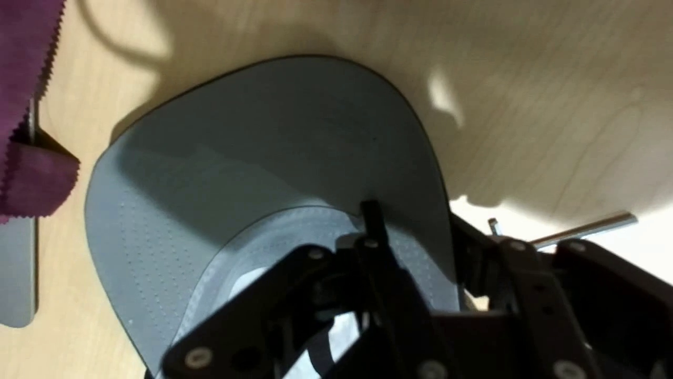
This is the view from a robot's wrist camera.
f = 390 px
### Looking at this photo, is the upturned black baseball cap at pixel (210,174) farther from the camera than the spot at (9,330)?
No.

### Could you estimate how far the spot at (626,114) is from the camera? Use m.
Somewhere near 0.159 m.

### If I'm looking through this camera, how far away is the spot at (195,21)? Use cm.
17.3 cm from the camera.

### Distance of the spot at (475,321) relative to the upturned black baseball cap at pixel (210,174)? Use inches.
About 5.2 in apart.

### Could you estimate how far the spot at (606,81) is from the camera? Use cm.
Estimated at 15.6 cm.

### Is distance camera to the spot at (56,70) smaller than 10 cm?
No.

